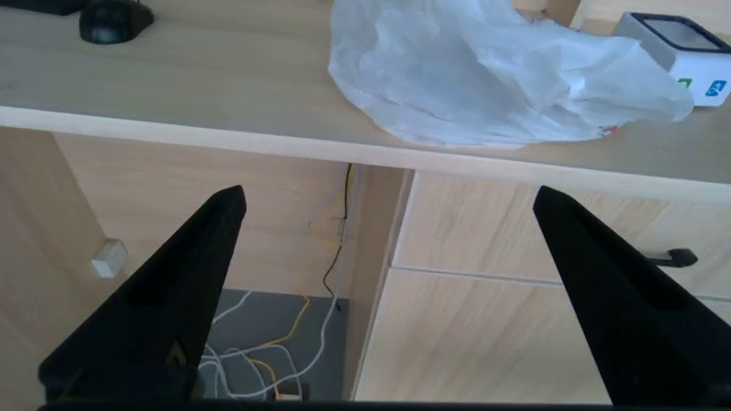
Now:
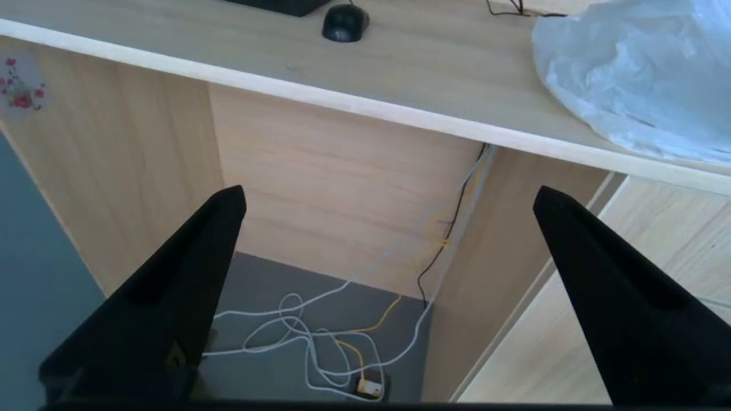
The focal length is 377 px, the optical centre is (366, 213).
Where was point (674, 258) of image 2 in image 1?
[491, 248]
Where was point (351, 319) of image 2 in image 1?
[261, 331]
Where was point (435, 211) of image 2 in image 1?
[325, 209]
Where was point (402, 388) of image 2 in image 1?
[322, 394]
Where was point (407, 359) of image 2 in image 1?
[323, 363]
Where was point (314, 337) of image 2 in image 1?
[223, 359]
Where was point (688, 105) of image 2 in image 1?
[447, 89]
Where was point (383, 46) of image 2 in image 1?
[159, 44]
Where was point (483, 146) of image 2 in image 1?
hidden
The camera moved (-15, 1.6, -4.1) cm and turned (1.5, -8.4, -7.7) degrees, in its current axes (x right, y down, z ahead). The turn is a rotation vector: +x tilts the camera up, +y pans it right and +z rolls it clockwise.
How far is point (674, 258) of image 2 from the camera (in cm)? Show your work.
In image 1: (491, 248)
Lens distortion: small
With the camera's turn undone = (491, 248) rotated by (-1.5, 8.4, 7.7) degrees = (549, 282)
Parallax in x = 549 − 674 = -125 px
Pixels from centre = 549 − 366 = 183 px
Depth = (focal length × move right − pixels from centre × move ahead) ÷ parallax = (377 × (-15) − 183 × (-4.1)) ÷ (-125) = (-5655 − (-750.3)) ÷ (-125) = -4904.7 ÷ (-125) = 39.2 cm
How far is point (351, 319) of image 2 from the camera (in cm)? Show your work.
In image 1: (261, 331)
Lens distortion: small
With the camera's turn undone = (261, 331) rotated by (-1.5, 8.4, 7.7) degrees = (303, 327)
Parallax in x = 303 − 351 = -48 px
Pixels from centre = 303 − 366 = -63 px
Depth = (focal length × move right − pixels from centre × move ahead) ÷ parallax = (377 × (-15) − (-63) × (-4.1)) ÷ (-48) = (-5655 − 258.3) ÷ (-48) = -5913.3 ÷ (-48) = 123.2 cm
